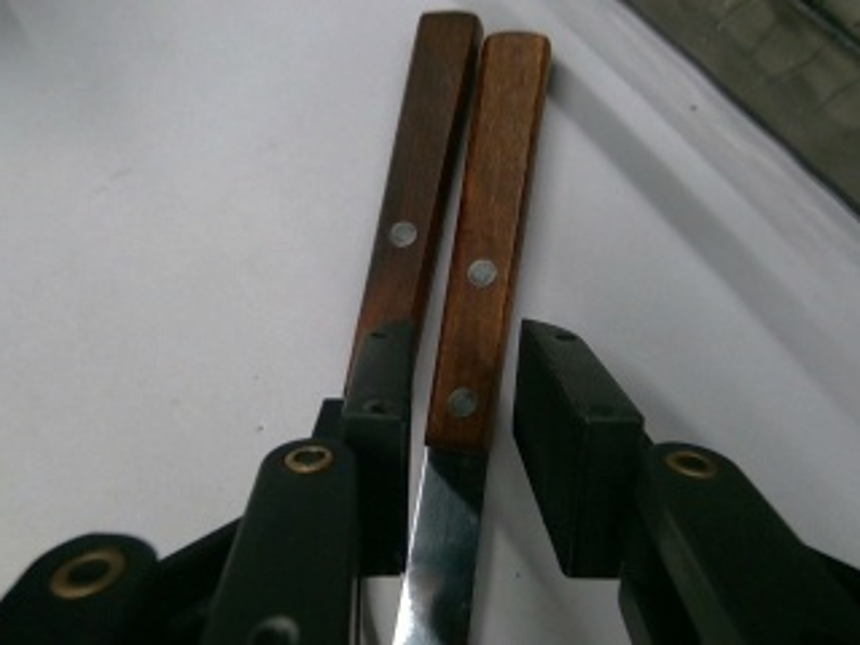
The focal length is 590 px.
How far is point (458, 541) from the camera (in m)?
0.109
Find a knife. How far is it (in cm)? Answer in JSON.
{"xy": [434, 611], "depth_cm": 9.2}
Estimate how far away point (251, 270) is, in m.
0.144
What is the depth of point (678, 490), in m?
0.063
